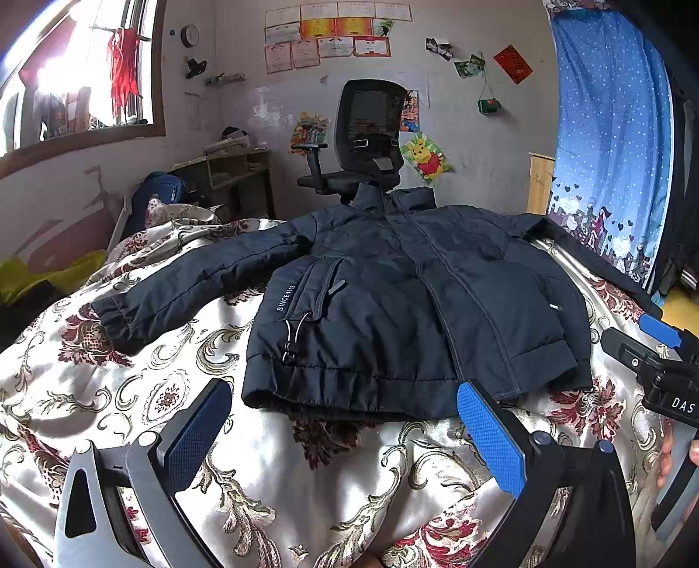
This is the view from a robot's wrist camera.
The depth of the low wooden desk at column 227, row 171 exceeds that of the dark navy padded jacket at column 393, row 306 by 33.8 inches.
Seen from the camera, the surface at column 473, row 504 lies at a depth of 6.4 inches.
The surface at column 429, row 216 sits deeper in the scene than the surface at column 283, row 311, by 12.3 inches.
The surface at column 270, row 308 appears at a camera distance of 11.1 inches.
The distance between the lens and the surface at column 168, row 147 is 40.5 inches.
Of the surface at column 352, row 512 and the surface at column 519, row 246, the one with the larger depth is the surface at column 519, row 246.
